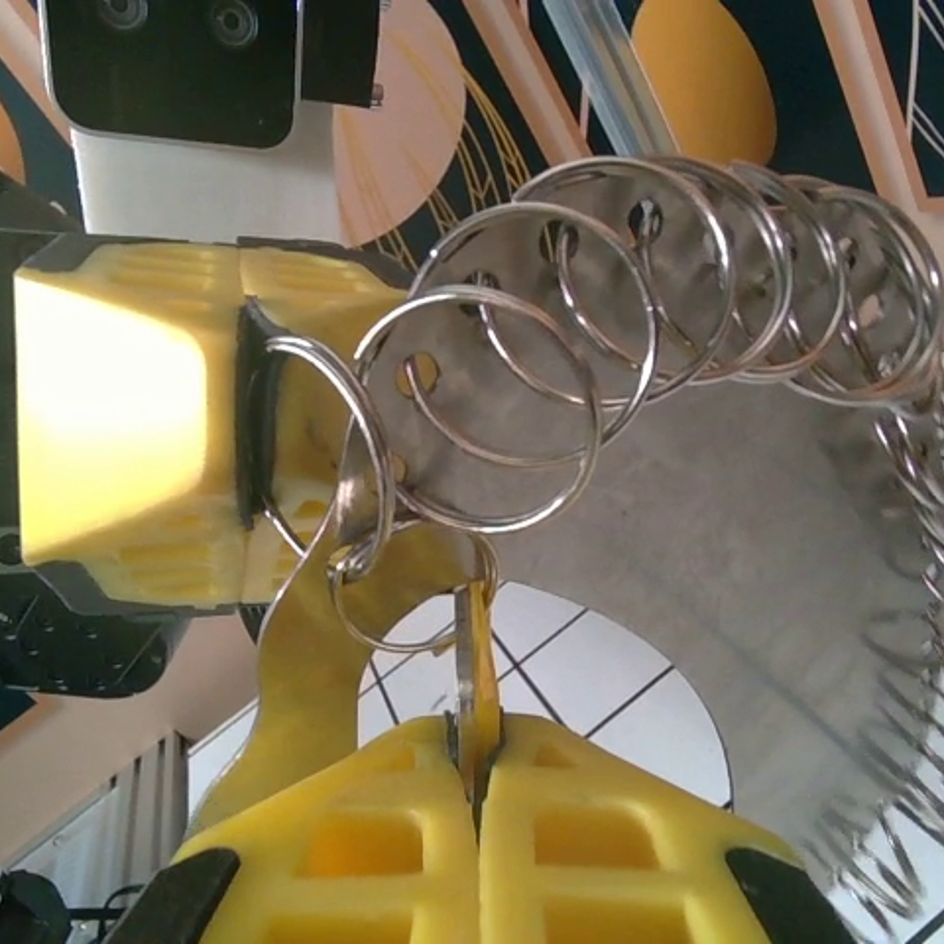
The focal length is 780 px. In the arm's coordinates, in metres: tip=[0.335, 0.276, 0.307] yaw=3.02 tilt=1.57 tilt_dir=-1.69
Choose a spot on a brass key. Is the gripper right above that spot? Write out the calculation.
Brass key: pixel (474, 659)
Where the gripper would land: (480, 766)
Offset right in the image ≈ 0.007 m
Offset up in the image ≈ 0.001 m
Image right, in the arm's axes = (cos(yaw), sin(yaw)) = (cos(3.02), sin(3.02)) = (-0.993, 0.121)
Image up, in the arm's axes = (-sin(yaw), cos(yaw)) = (-0.121, -0.993)
Move = offset right × image right + offset up × image up = 0.007 × (-0.993, 0.121) + 0.001 × (-0.121, -0.993) = (-0.007, 0.000) m
Target = tip + move = (0.335, 0.276) + (-0.007, 0.000) = (0.328, 0.276) m
Length of the move = √((-0.007)² + 0.000²) = 0.007 m
Lined up (within 0.02 m)? 0.007 < 0.02, so yes
